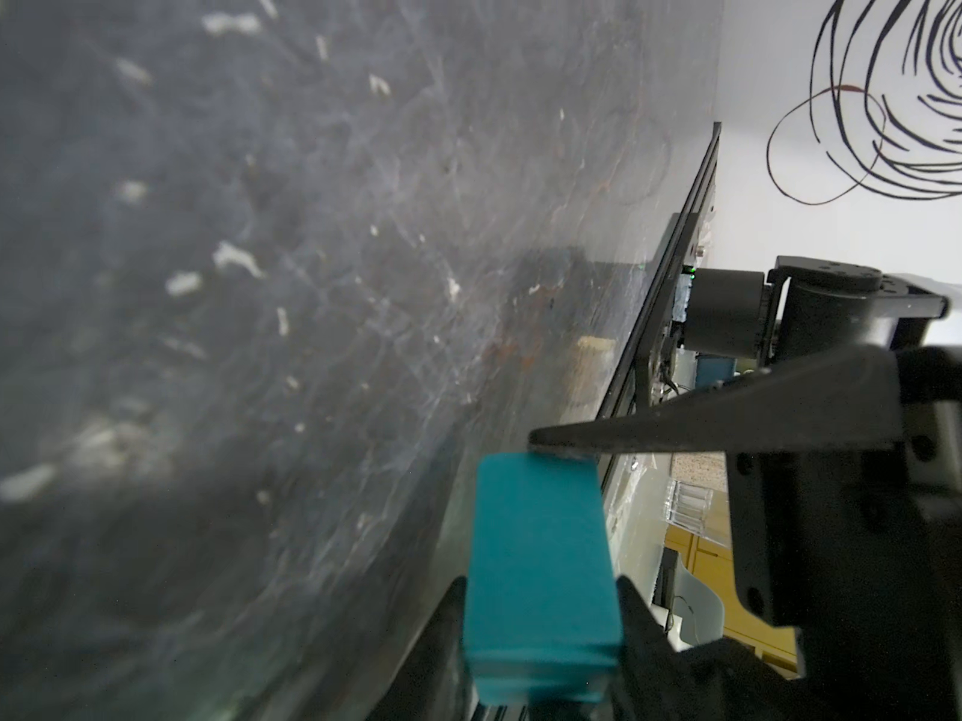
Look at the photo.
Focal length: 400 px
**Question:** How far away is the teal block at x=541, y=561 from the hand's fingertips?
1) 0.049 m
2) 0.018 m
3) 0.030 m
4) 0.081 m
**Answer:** 2)

